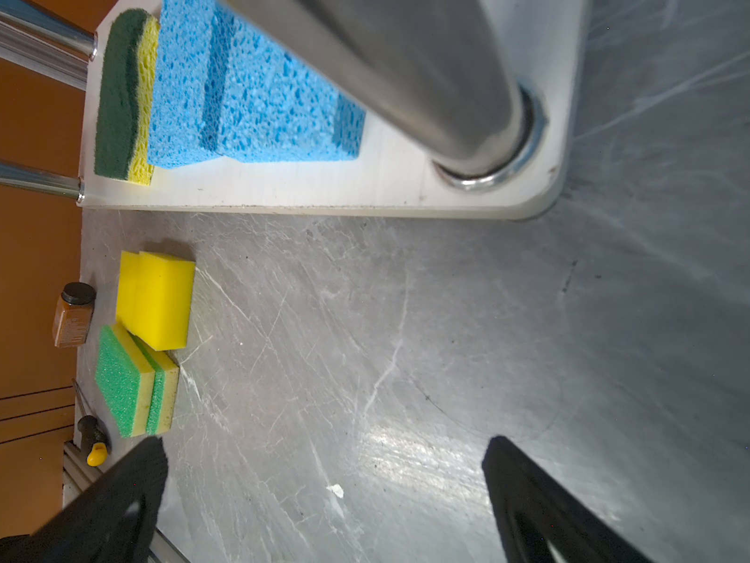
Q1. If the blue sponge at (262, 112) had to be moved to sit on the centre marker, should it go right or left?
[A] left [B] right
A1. B

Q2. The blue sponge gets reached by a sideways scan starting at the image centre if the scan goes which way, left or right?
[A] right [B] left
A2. B

